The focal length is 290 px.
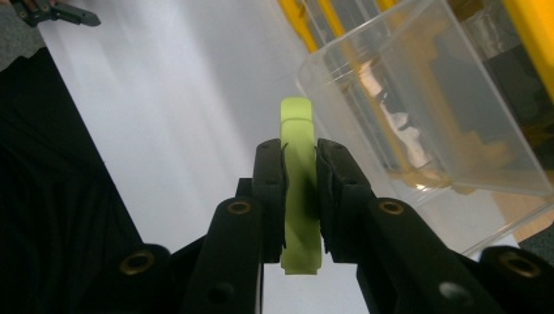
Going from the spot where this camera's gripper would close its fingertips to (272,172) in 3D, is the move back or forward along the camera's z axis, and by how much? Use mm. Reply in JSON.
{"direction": "back", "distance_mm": 28}

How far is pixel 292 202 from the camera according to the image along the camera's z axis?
0.324 feet

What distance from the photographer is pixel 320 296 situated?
423 mm

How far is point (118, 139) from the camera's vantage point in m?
0.411

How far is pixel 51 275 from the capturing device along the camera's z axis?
0.432 metres

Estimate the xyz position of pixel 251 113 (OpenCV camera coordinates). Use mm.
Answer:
(-37, -65, 423)

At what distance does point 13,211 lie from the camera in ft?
1.370

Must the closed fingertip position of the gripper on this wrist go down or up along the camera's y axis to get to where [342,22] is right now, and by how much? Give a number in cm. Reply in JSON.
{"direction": "up", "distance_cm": 14.8}

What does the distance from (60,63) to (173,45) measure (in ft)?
0.533

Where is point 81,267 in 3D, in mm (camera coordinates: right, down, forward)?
(-312, 177, 451)

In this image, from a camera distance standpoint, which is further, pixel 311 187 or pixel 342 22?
pixel 342 22

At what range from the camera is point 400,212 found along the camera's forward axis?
0.232 ft

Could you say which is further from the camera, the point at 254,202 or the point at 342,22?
the point at 342,22

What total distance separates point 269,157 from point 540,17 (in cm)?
13.7

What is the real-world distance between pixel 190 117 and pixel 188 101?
2.3 cm

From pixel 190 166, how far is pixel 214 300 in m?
0.385

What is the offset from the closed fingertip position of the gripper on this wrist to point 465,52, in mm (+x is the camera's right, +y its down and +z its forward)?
(88, -60, 32)

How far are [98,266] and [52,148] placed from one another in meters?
0.204

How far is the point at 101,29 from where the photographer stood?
16.19 inches

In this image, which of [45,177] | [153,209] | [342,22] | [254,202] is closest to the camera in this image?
[254,202]

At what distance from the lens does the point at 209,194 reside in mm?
418

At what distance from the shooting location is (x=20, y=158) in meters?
0.435

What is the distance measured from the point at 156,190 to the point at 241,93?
0.189 m

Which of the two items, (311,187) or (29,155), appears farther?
(29,155)

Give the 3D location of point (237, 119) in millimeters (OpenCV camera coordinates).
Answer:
(-58, -55, 422)

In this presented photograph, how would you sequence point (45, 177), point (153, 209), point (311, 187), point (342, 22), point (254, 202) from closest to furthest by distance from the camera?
point (254, 202), point (311, 187), point (342, 22), point (153, 209), point (45, 177)

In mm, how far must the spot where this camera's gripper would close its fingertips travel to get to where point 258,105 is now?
324
